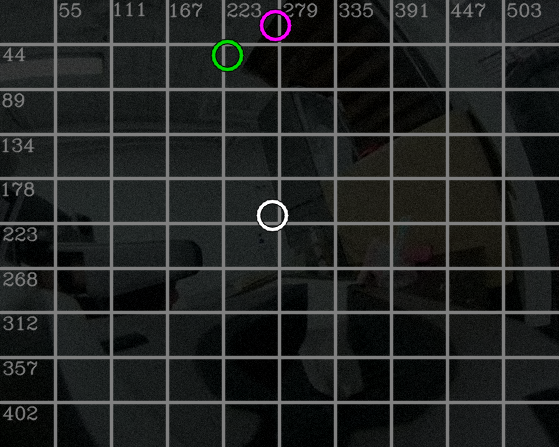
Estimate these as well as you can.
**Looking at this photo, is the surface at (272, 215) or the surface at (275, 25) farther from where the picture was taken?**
the surface at (272, 215)

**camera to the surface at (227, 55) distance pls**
approx. 50.8 inches

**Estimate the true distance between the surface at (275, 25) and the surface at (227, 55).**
approx. 20.3 inches

